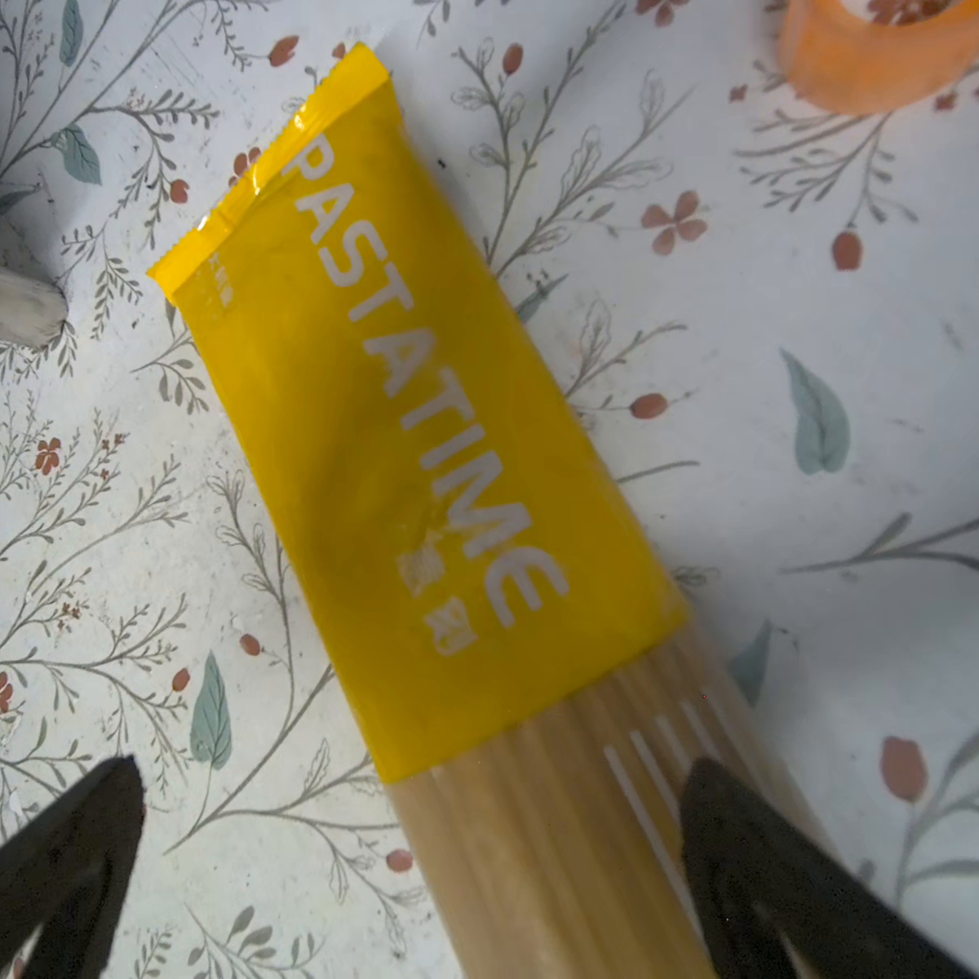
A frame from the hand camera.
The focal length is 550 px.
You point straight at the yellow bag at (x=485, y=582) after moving 1.7 cm right and 1.9 cm up.
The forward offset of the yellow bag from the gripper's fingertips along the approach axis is 2.9 cm.
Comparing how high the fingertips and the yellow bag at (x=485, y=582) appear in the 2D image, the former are lower.
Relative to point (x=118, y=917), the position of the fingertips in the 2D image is higher.
